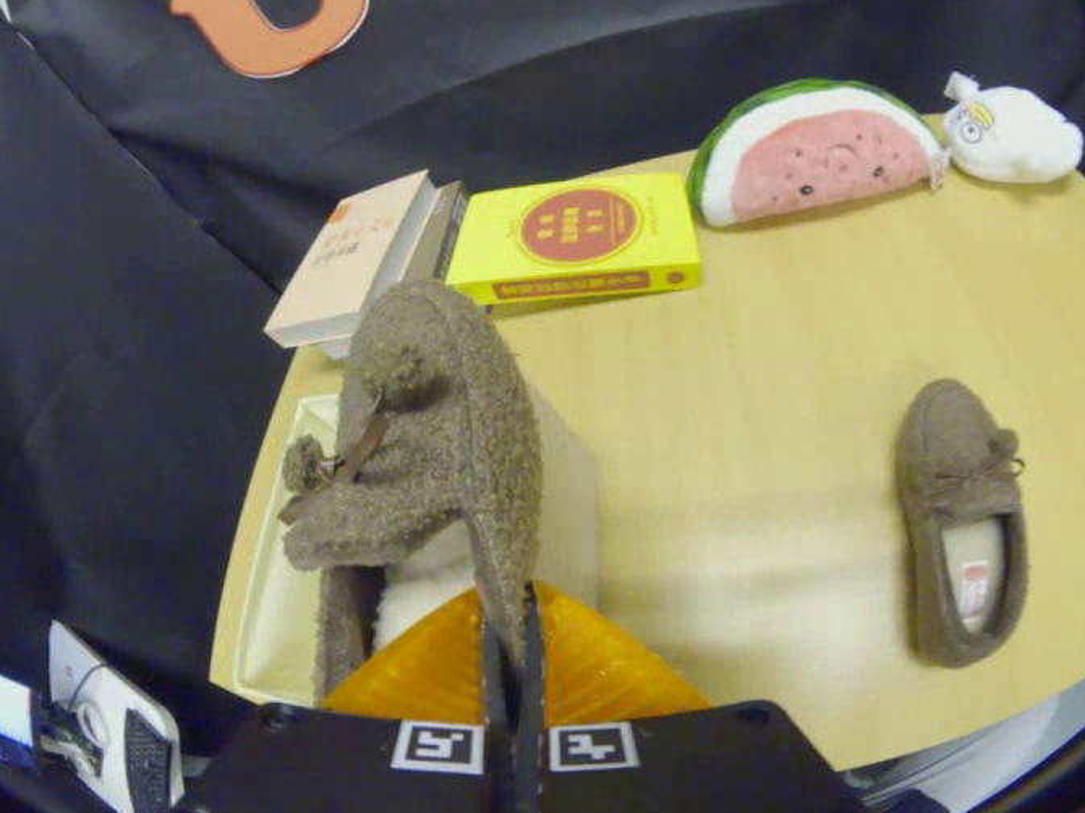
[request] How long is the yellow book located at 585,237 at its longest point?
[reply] 263 mm
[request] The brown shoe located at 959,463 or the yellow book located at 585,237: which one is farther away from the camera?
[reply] the yellow book
